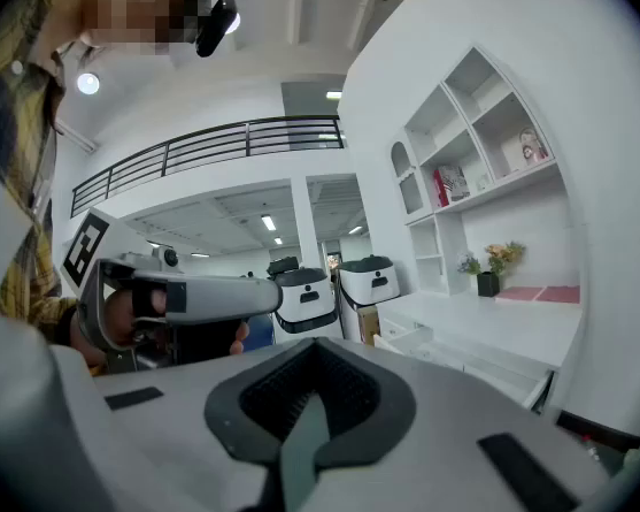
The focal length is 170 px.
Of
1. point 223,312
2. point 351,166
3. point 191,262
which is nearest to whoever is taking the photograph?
point 223,312

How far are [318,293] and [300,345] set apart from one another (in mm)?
1387

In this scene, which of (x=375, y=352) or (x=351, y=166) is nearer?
(x=375, y=352)

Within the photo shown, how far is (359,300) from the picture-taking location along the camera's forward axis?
1.475 m

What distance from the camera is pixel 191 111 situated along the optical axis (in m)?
2.422

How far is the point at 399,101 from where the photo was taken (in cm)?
112.6

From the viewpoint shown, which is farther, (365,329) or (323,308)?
(323,308)

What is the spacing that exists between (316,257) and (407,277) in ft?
3.674

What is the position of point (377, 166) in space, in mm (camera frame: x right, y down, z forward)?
(650, -1009, 1765)

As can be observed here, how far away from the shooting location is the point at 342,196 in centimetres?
344.1

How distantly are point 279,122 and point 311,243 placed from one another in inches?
89.55

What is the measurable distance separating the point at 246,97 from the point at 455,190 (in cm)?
411.8

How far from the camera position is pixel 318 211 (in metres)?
4.095

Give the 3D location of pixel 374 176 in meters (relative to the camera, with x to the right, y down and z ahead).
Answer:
(0.640, -0.934, 1.884)

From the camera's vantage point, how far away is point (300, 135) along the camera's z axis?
2566 millimetres

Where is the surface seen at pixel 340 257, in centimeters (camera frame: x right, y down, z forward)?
(70.2, 4.4, 584.9)

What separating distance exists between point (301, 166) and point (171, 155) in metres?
2.339

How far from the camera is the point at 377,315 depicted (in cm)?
117.6

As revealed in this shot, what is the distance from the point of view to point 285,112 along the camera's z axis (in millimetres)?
2841

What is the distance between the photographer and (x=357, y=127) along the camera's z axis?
6.444ft

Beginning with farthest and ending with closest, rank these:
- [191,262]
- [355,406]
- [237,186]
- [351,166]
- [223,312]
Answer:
[191,262]
[351,166]
[237,186]
[223,312]
[355,406]

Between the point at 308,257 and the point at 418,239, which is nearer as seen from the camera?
the point at 418,239

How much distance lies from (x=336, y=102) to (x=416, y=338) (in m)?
4.418
